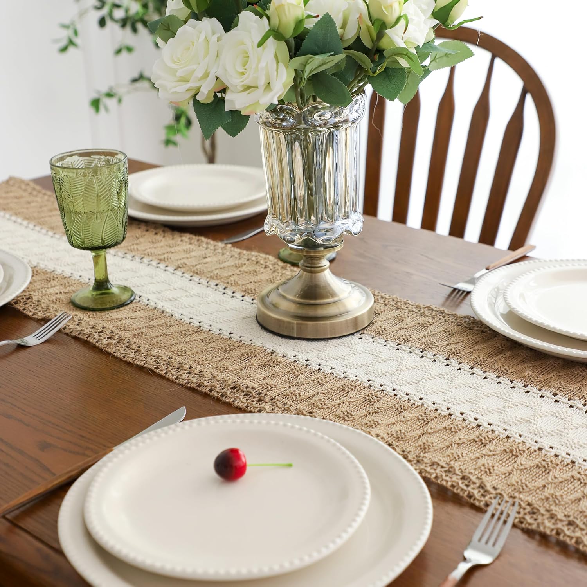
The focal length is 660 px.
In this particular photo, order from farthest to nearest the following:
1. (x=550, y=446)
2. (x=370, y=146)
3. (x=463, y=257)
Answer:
(x=370, y=146)
(x=463, y=257)
(x=550, y=446)

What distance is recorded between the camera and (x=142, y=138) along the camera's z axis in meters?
3.48

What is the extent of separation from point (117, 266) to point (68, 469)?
1.76ft

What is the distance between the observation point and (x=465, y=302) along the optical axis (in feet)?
3.16

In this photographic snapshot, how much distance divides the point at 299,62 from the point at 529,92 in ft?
2.79

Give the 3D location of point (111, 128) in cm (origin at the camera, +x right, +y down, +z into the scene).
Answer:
(-93, -84, 338)

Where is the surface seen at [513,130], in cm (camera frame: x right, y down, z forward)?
(46, -34, 139)

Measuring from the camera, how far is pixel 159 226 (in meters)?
1.27

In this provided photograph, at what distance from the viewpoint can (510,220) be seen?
2.21m

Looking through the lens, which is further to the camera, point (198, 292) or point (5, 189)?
point (5, 189)

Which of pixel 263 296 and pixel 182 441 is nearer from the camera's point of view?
pixel 182 441

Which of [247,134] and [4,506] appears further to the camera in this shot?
[247,134]

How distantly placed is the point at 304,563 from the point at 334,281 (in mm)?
500

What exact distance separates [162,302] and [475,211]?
66.4 inches

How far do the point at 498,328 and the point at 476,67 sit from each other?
1491 millimetres

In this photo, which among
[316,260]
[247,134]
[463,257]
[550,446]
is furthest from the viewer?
[247,134]

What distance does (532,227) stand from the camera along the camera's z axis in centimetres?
138

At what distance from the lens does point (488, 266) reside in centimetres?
106

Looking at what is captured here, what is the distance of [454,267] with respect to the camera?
3.54 ft

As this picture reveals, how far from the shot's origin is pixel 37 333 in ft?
2.90

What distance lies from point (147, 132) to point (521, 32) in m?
2.10

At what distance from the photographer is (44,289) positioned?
40.1 inches

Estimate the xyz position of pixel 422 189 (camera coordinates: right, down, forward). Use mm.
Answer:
(470, -379, 2418)
